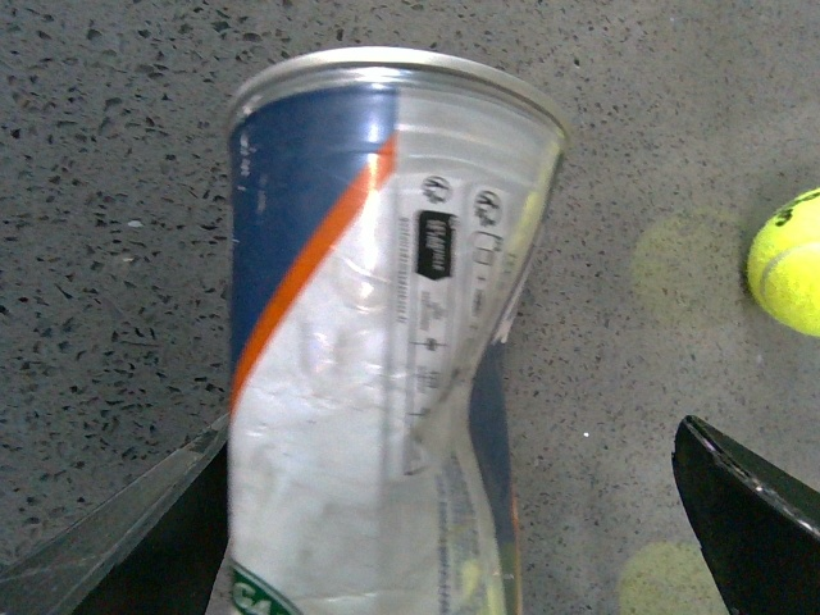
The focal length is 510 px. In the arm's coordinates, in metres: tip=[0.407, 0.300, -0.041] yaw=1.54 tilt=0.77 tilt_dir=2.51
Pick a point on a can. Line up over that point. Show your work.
Can: pixel (373, 333)
Going straight down, the gripper lands at: (343, 403)
Offset right in the picture ≈ -0.027 m (measured parallel to the ground, though from here the point appears right of the landing spot)
Offset up in the picture ≈ 0.017 m
Picture right, in the arm's axes = (cos(yaw), sin(yaw)) = (cos(1.54), sin(1.54)) = (0.031, 1.000)
Picture up, in the arm's axes = (-sin(yaw), cos(yaw)) = (-1.000, 0.031)
Move = offset right × picture right + offset up × picture up = -0.027 × (0.031, 1.000) + 0.017 × (-1.000, 0.031) = (-0.018, -0.026) m
New position = tip + move = (0.407, 0.300) + (-0.018, -0.026) = (0.389, 0.274) m
Distance to move = √((-0.018)² + (-0.026)²) = 0.032 m
Lined up before the move (within 0.02 m)? 0.032 ≥ 0.02, so no
